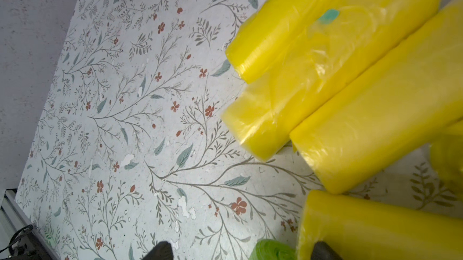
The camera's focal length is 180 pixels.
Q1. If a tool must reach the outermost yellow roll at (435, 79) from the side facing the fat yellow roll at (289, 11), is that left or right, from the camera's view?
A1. left

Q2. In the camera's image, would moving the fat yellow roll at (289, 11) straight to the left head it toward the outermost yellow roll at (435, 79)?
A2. no

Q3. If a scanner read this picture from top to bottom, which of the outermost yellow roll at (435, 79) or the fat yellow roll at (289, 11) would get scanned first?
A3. the fat yellow roll

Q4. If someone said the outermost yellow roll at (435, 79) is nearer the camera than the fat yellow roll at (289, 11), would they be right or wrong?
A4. right

